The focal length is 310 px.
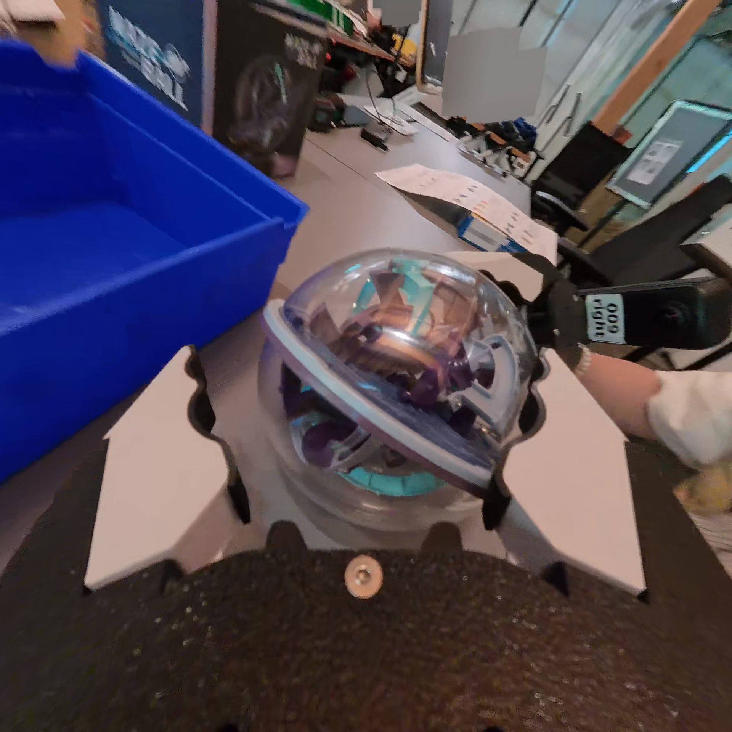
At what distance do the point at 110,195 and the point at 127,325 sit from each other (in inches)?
9.37

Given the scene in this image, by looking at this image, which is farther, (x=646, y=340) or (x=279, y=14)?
(x=279, y=14)

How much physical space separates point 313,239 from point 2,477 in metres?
0.353

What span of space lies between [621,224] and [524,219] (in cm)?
434.4

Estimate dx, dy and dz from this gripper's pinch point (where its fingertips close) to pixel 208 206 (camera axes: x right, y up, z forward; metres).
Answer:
(-0.133, 0.121, 0.108)

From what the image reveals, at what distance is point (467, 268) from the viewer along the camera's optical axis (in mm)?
145

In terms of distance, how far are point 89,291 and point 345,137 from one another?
0.817m

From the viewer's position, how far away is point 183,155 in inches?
9.67

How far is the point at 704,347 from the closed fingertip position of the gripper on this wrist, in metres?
0.211

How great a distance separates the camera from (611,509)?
64 mm

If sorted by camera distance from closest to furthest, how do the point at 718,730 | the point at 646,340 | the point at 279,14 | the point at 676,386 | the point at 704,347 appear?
the point at 718,730 < the point at 704,347 < the point at 646,340 < the point at 279,14 < the point at 676,386

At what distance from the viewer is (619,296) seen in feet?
0.756

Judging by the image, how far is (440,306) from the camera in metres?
0.128

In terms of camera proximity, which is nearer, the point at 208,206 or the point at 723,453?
the point at 208,206

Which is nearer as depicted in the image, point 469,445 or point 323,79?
point 469,445

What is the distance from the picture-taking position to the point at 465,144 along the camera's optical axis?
1351 mm

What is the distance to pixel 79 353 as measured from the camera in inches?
5.29

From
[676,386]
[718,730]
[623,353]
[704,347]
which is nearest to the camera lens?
[718,730]

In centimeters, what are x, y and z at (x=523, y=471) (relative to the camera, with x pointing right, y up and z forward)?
(3.7, -2.5, 7.2)

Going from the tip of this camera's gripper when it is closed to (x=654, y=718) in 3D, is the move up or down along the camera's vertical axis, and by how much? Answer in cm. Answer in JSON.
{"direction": "down", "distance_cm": 5.8}

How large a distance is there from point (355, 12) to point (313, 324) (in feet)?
14.851

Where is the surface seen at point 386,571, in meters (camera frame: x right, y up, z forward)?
(0.003, -0.034, 0.051)

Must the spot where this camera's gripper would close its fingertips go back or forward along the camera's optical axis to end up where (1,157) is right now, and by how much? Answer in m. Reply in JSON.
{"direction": "forward", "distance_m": 0.069}

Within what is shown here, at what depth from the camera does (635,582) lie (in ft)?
0.174

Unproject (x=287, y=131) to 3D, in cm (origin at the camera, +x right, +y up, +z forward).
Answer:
(-10.8, 32.3, 42.2)

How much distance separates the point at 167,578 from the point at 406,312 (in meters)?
0.105

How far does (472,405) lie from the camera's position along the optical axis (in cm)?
11.2
